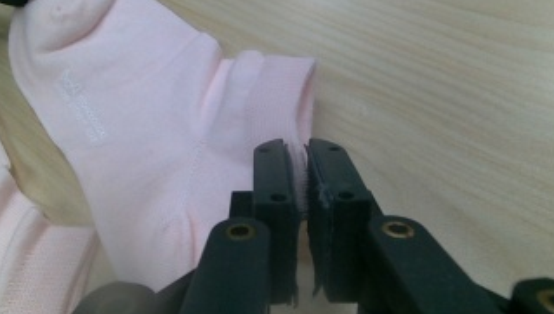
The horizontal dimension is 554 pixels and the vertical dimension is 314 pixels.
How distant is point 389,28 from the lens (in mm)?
168

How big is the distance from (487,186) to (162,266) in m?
0.103

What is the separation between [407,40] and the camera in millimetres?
163

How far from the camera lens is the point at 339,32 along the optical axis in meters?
0.170

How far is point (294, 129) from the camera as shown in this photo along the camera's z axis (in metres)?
0.113

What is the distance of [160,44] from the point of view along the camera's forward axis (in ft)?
0.576

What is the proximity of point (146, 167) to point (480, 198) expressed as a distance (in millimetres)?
109

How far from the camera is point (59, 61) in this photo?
173mm

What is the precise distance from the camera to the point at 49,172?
0.475 feet

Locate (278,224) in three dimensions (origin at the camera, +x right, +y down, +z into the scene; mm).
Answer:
(0, 14, 76)

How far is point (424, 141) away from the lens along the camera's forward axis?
5.35 inches

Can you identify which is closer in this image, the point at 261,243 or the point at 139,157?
the point at 261,243

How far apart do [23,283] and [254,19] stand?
0.468 ft

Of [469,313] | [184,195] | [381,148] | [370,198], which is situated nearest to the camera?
[469,313]

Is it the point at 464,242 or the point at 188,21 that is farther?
the point at 188,21

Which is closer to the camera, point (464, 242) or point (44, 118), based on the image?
point (464, 242)

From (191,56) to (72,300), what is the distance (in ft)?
0.352

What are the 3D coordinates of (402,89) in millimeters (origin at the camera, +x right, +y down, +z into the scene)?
(49, -27, 149)

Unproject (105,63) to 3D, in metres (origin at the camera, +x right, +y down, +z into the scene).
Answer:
(-0.080, -0.044, 0.171)

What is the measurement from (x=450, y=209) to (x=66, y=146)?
0.142 m

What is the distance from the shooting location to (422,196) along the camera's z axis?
4.92 inches

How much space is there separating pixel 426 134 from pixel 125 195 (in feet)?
0.345

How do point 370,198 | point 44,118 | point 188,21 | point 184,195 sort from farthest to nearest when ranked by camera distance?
point 188,21, point 44,118, point 184,195, point 370,198
